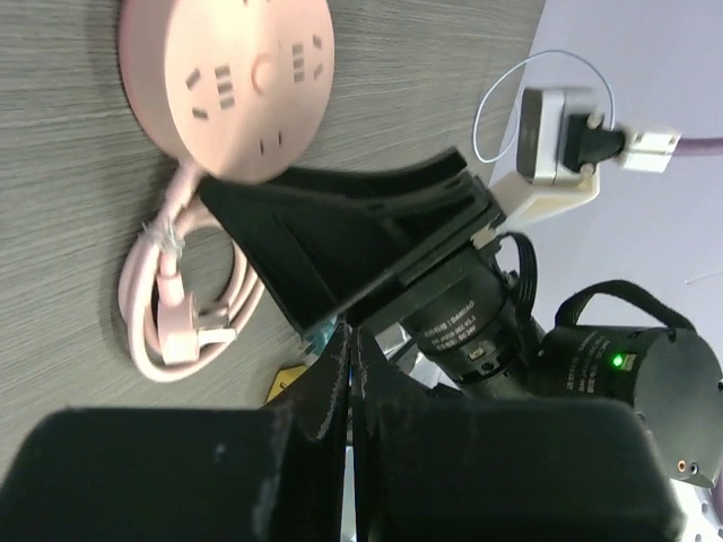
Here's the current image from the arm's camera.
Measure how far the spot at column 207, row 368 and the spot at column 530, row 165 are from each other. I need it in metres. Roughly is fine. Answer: 0.23 metres
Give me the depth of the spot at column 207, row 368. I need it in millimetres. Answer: 295 millimetres
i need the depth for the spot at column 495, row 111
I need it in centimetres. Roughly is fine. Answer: 57 centimetres
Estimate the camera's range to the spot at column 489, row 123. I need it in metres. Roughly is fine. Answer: 0.56 metres
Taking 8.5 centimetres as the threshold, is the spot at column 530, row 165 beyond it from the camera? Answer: yes
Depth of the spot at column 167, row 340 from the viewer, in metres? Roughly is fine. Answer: 0.22 metres
